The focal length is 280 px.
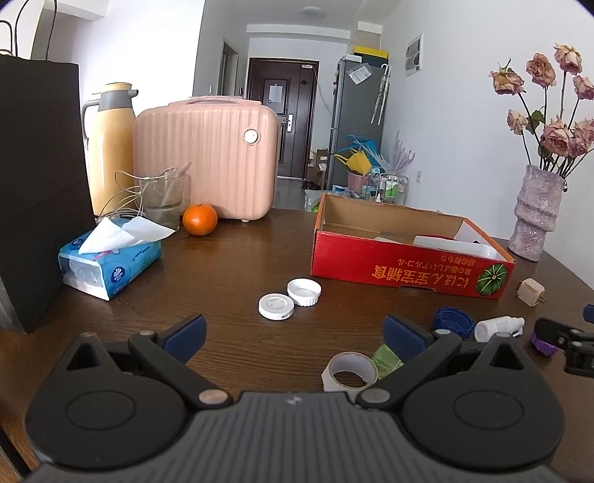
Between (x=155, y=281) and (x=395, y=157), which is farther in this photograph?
(x=395, y=157)

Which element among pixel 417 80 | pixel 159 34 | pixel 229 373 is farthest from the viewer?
pixel 159 34

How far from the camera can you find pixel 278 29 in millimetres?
3412

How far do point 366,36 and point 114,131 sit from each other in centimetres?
368.9

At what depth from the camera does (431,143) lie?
1.618 meters

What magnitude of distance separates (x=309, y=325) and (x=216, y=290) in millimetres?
126

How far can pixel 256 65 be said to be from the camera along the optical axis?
3927mm

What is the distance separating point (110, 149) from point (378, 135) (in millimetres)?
2875

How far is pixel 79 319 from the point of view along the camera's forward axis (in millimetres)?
242

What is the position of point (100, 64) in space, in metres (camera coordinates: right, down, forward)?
(-2.182, -2.048, 2.007)

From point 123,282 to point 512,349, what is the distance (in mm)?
373

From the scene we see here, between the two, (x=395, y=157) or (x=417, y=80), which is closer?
(x=417, y=80)

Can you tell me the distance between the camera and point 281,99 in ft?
13.743

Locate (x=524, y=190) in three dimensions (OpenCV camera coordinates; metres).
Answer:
(0.590, -0.148, 0.526)

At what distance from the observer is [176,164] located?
0.487 metres

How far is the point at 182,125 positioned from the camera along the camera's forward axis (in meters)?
0.455

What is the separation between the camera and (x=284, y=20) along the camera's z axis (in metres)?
3.192

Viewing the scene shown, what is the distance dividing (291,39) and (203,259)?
15.722ft

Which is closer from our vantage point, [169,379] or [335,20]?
[169,379]

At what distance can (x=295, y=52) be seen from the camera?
3798mm

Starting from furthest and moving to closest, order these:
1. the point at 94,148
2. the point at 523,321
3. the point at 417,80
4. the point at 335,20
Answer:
the point at 335,20 → the point at 417,80 → the point at 94,148 → the point at 523,321

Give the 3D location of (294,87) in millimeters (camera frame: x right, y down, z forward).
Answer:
(-26, -2676, 4097)

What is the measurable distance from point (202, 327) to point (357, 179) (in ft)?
8.602
